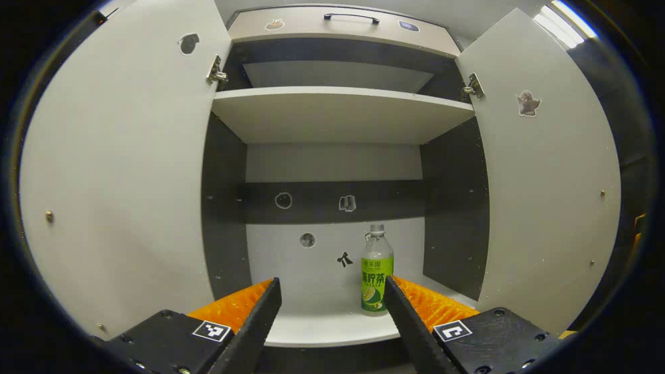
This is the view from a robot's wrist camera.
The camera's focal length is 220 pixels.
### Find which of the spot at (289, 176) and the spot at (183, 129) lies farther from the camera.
The spot at (289, 176)

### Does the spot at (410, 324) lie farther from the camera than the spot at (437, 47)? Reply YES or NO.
NO

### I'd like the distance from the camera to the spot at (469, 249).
0.362 m

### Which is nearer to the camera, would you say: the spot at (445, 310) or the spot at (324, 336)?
The spot at (445, 310)

